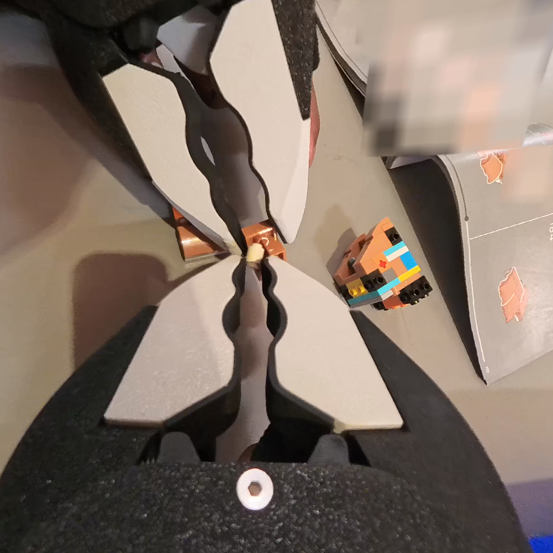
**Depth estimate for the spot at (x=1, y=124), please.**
Approximately 16.0 cm.

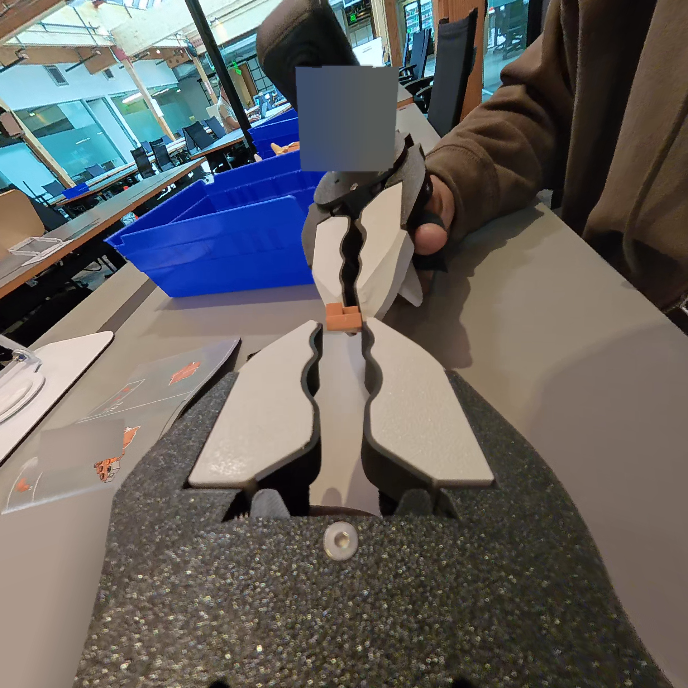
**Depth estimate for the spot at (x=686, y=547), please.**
Approximately 11.6 cm.

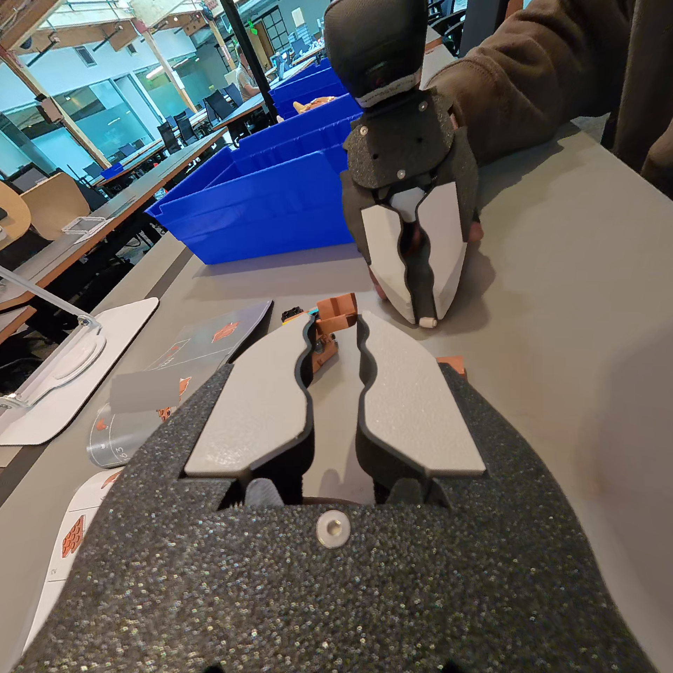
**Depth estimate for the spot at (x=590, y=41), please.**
Approximately 24.3 cm.

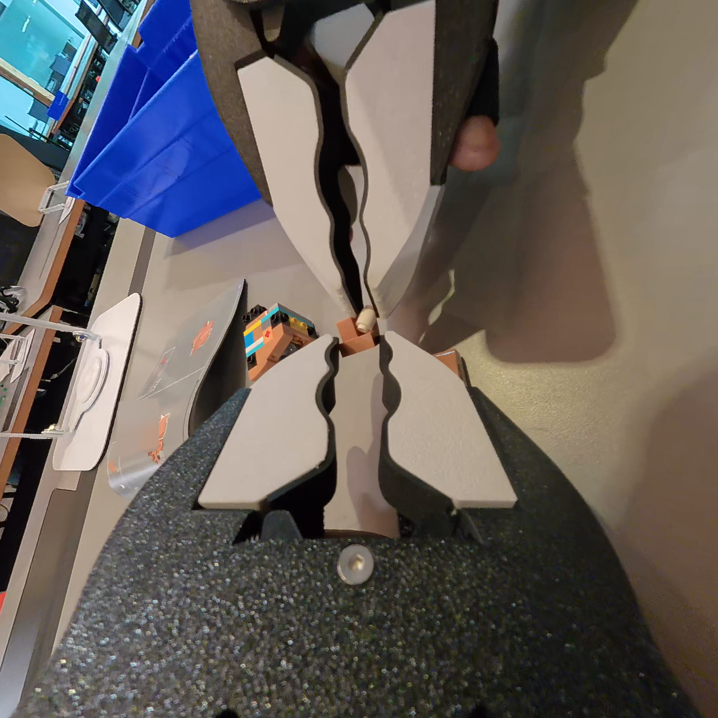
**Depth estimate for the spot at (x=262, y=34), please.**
Approximately 9.5 cm.

